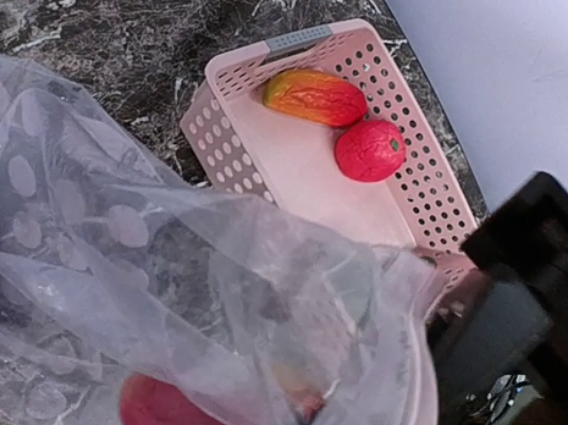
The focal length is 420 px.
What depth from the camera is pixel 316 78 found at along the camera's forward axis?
37.5 centimetres

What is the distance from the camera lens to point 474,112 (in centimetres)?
61.6

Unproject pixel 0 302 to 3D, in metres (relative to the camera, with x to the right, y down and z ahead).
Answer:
(-0.185, 0.059, 0.227)

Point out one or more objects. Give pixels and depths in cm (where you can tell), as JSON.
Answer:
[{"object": "clear dotted bag", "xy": [104, 241]}, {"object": "pale pink zipper", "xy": [419, 379], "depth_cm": 8.9}]

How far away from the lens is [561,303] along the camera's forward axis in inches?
3.49

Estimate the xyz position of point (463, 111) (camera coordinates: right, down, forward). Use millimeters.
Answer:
(293, -164, 629)

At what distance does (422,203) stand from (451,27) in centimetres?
33.1

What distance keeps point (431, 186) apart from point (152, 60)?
0.998 ft

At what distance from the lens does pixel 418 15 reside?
0.607 metres

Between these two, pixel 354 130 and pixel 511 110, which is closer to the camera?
pixel 354 130

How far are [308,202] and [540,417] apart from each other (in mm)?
305

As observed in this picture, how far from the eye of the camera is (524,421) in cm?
11.9

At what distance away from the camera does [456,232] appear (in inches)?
16.82

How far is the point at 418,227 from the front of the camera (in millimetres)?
459

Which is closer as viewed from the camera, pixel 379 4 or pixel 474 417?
pixel 474 417

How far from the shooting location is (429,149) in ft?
1.334

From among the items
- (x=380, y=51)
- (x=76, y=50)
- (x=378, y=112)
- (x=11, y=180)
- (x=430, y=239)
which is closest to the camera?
(x=11, y=180)

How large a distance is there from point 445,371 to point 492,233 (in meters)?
0.047
